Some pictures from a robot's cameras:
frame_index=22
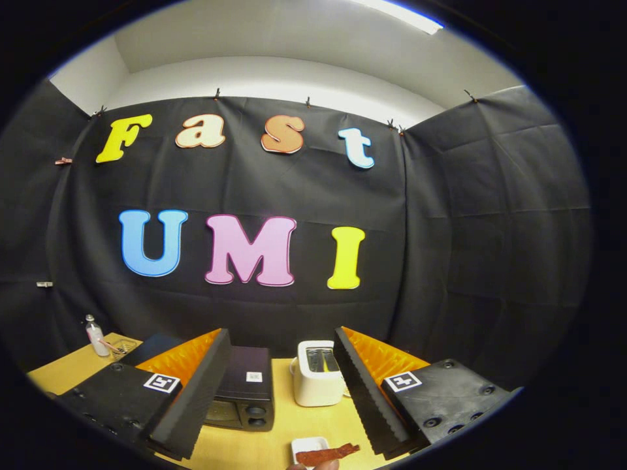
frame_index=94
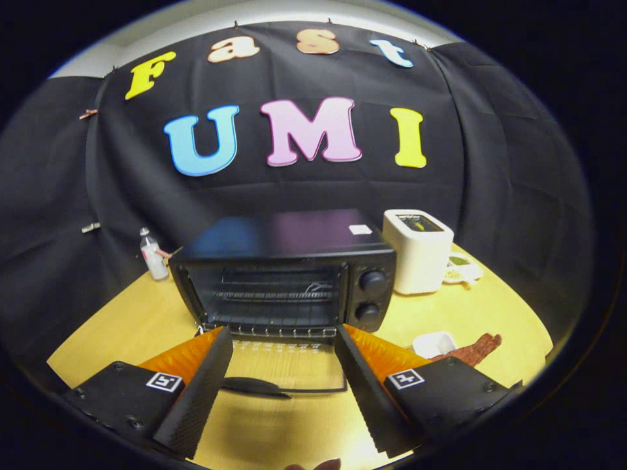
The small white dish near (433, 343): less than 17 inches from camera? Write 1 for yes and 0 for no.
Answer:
1
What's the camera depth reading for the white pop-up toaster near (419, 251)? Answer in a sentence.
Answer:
From the lens, the white pop-up toaster near (419, 251) is about 15.7 inches away.
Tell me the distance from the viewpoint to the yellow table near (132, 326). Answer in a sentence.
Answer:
Relative to the camera, the yellow table near (132, 326) sits at a depth of 12.9 inches.
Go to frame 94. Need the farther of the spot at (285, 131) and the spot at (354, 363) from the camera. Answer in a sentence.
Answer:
Of the pair the spot at (285, 131) and the spot at (354, 363), the one farther out is the spot at (285, 131).
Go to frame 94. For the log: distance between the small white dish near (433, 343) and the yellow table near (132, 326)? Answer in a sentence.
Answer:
A string stretched from the small white dish near (433, 343) to the yellow table near (132, 326) would measure 25.0 inches.
